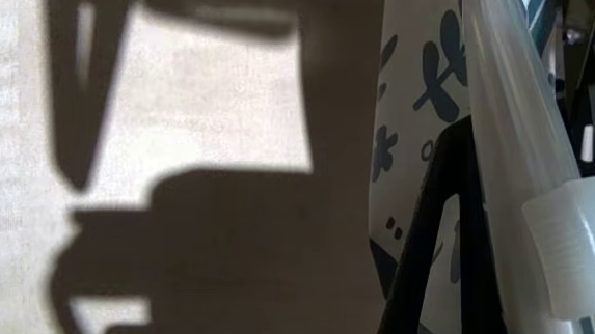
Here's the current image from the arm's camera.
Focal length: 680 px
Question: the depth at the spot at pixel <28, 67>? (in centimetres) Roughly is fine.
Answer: around 21 centimetres

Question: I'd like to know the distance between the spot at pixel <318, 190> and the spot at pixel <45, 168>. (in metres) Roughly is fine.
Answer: around 0.08 metres

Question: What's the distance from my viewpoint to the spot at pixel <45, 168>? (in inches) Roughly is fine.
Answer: around 8 inches

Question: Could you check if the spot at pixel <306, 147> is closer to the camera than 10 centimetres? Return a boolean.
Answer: false

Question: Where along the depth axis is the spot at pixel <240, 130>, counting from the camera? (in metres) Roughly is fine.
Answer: around 0.21 metres

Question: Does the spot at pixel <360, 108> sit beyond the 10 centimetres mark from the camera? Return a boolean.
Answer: true

